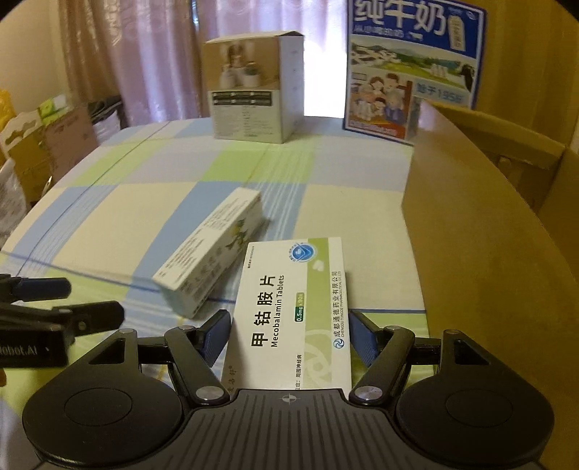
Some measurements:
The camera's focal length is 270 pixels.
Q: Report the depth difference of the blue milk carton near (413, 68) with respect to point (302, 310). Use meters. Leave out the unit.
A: 0.183
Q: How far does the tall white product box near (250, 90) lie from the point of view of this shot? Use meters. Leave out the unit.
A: 0.358
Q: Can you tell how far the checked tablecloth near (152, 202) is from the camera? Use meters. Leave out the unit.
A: 0.311
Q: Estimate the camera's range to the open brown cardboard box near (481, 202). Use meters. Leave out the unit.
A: 0.111
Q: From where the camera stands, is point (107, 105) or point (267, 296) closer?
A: point (267, 296)
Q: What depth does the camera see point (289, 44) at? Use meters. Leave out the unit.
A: 0.326
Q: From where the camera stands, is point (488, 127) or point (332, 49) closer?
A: point (488, 127)
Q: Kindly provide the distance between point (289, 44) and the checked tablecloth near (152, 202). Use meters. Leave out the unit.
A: 0.307
